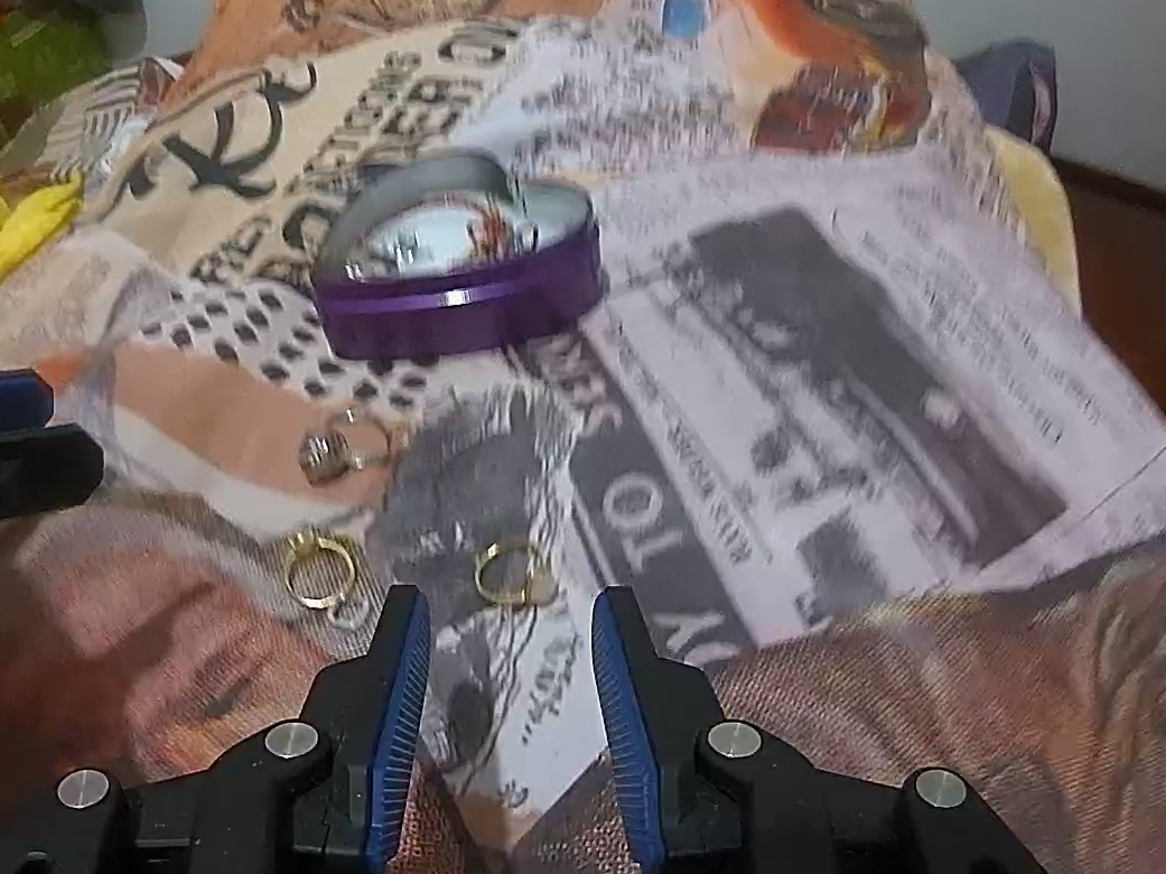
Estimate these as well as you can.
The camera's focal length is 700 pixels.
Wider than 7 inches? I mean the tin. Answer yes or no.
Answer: No.
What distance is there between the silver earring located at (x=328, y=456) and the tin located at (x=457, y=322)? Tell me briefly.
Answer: Just about 2.4 inches.
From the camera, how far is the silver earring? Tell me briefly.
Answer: Roughly 8.1 inches.
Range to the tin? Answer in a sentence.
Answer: The camera is 8.8 inches from the tin.
